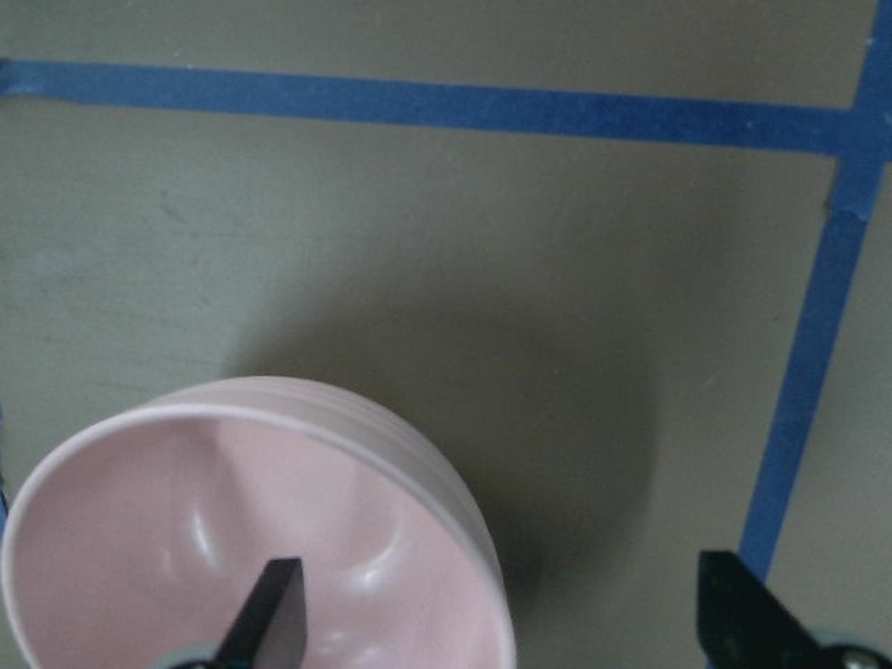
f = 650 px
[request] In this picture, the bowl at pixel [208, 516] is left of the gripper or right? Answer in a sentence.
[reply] The lateral correction needed for the bowl at pixel [208, 516] is to the left.
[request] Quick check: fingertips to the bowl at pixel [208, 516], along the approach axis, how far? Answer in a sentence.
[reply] Counting only the direction the gripper points, the bowl at pixel [208, 516] is ahead of the jaw tips by 0.037m.
